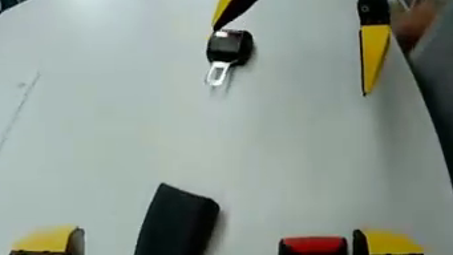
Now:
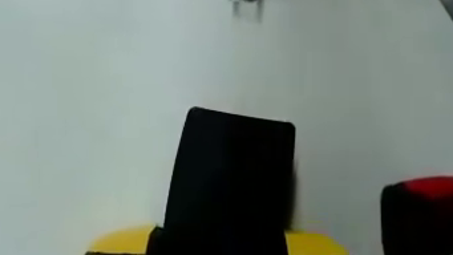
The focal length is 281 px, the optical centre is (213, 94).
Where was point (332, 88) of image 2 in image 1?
[265, 164]
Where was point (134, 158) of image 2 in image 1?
[136, 205]
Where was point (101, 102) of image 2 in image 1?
[121, 172]
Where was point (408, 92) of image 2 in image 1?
[335, 162]
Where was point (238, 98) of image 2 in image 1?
[198, 172]
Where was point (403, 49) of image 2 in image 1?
[342, 124]
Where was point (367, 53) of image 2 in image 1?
[303, 133]
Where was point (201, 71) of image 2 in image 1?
[179, 153]
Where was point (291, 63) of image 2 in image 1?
[239, 146]
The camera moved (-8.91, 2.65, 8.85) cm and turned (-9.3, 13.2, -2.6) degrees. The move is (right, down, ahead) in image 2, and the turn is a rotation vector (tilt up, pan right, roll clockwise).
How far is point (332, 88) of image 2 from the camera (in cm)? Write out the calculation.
Match in image 1: (265, 164)
Lens distortion: too large to triangulate
Estimated depth ≈ 16.8 cm
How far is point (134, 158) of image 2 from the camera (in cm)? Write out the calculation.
Match in image 1: (136, 205)
Lens distortion: too large to triangulate
Estimated depth ≈ 14.4 cm
